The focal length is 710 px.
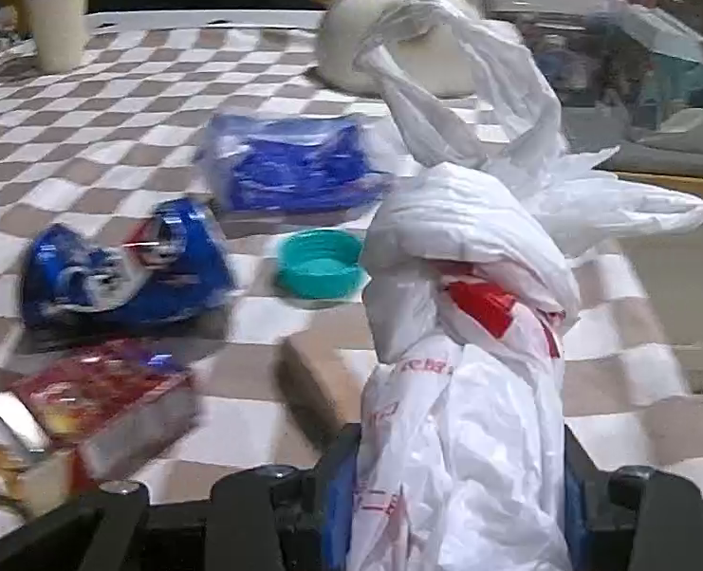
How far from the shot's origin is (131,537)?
0.284ft

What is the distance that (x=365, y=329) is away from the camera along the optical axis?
352 millimetres

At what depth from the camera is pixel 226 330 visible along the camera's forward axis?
1.148ft

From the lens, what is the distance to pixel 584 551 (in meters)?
0.10

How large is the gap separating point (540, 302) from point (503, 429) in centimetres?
4.0

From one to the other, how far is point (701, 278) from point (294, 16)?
888 millimetres

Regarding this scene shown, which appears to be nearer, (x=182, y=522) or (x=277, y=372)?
(x=182, y=522)

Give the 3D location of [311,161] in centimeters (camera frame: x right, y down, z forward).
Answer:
(-2.8, -8.3, 47.6)

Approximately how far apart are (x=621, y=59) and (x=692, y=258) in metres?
0.40

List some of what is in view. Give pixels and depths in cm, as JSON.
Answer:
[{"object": "teal lid", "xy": [318, 258], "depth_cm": 40.3}, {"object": "white plastic bag", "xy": [468, 389], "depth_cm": 12.9}, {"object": "crushed blue can", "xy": [122, 273], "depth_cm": 30.2}, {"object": "red snack wrapper", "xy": [97, 418], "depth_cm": 25.9}, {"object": "blue plastic bag", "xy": [292, 163], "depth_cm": 46.7}]

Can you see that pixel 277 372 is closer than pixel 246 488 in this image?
No

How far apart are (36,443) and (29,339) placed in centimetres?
10.7

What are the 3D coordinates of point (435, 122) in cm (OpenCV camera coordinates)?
(2.3, -4.5, 19.2)

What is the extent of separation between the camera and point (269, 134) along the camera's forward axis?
0.46 metres

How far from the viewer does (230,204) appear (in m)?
0.43

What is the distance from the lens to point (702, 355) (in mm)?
1342

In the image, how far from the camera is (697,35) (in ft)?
3.50

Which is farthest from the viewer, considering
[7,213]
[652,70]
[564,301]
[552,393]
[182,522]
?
[652,70]
